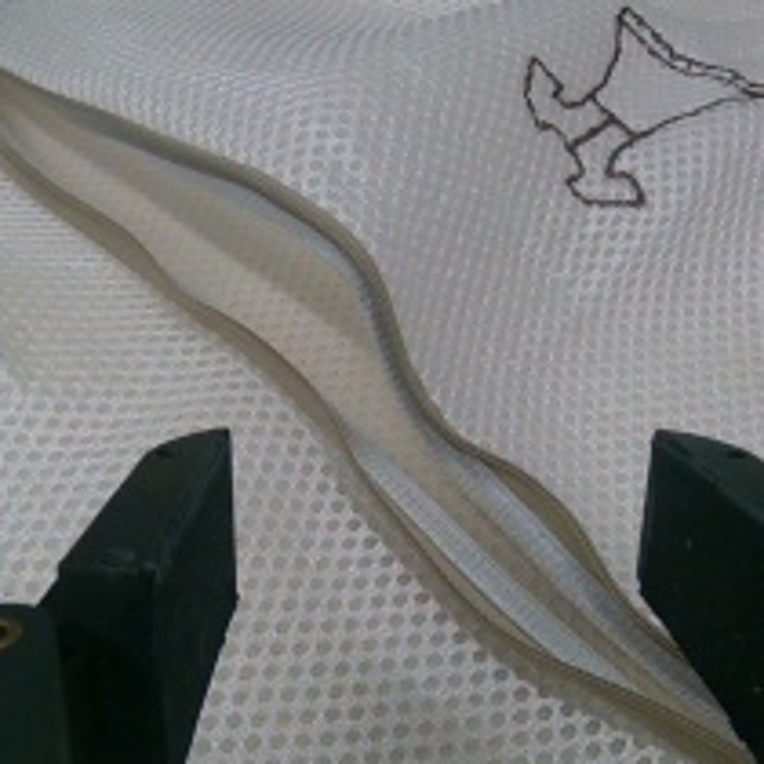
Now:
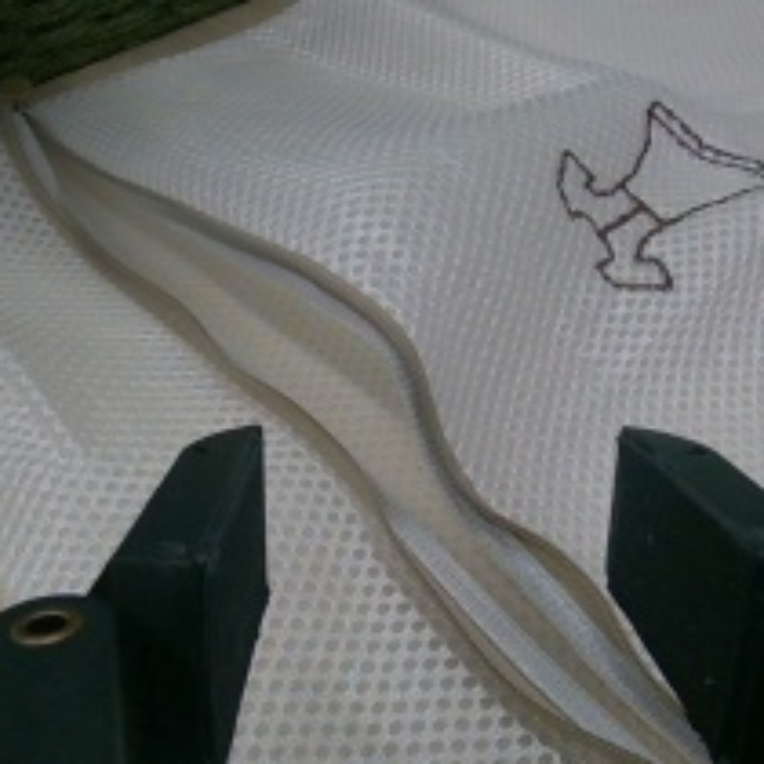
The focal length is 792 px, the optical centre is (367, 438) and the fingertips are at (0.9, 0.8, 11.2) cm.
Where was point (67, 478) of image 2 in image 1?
[3, 415]
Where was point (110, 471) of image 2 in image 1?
[51, 406]
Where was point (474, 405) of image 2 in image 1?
[440, 328]
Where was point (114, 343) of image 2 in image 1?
[52, 272]
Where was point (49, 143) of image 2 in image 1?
out of view
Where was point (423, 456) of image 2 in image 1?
[387, 383]
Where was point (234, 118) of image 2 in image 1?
[175, 25]
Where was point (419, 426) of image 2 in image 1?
[383, 351]
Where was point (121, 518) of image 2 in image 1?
[65, 458]
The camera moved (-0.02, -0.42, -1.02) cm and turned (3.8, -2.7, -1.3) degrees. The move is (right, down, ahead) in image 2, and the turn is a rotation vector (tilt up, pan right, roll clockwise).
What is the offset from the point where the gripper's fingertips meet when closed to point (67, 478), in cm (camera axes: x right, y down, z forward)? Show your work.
Match in image 1: (3, 415)
Lens distortion: small
Corrected for the turn = (3, 415) rotated by (-3.8, 2.7, 1.3) degrees = (47, 460)
Parallax in x = 47 - 67 = -20 px
Pixels from centre = 47 - 367 = -320 px
Depth = (focal length * move right - pixels from centre * move ahead) / parallax = (792 * (-0.02) - (-320) * (-1.02)) / (-20) = (-15.84 - 326.4) / (-20) = -342.24 / (-20) = 17.1 cm
Right of the camera = (x - centre x) * depth / focal length = (67 - 367) * 17.1 / 792 = -6.5 cm
Down from the camera = (y - centre y) * depth / focal length = (478 - 438) * 17.1 / 792 = 0.9 cm
Offset = (right, down, depth) - fingertips = (-6.5, 0.9, 17.1) - (0.9, 0.8, 11.2) = (-7.4, 0.1, 5.9) cm
Between the fingers? no
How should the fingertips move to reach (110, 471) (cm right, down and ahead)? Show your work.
Match in image 1: (51, 406)
Lens distortion: small
Corrected for the turn = (51, 406) rotated by (-3.8, 2.7, 1.3) degrees = (94, 452)
Parallax in y = 452 - 471 = -19 px
Pixels from centre = 452 - 438 = 14 px
Depth = (focal length * move down - pixels from centre * move ahead) / parallax = (792 * (-0.42) - 14 * (-1.02)) / (-19) = (-332.64 - (-14.28)) / (-19) = -318.36 / (-19) = 16.8 cm
Right of the camera = (x - centre x) * depth / focal length = (110 - 367) * 16.8 / 792 = -5.5 cm
Down from the camera = (y - centre y) * depth / focal length = (471 - 438) * 16.8 / 792 = 0.7 cm
Offset = (right, down, depth) - fingertips = (-5.5, 0.7, 16.8) - (0.9, 0.8, 11.2) = (-6.4, -0.1, 5.6) cm
Between the fingers? no
